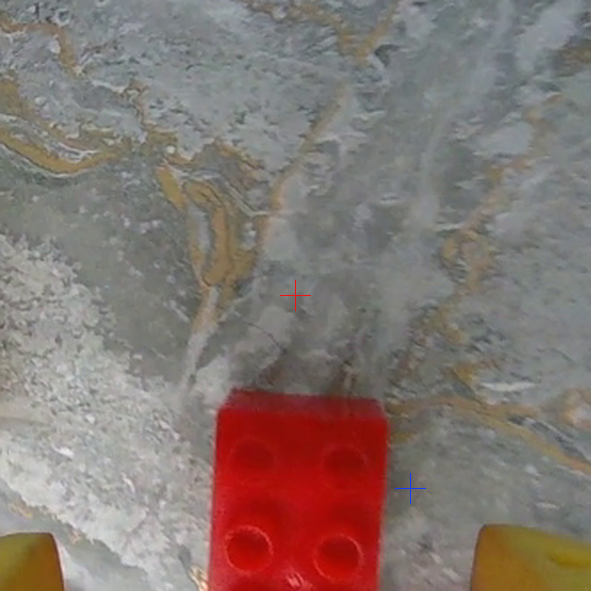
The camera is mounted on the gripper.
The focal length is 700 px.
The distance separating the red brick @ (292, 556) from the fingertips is 3.5 centimeters.
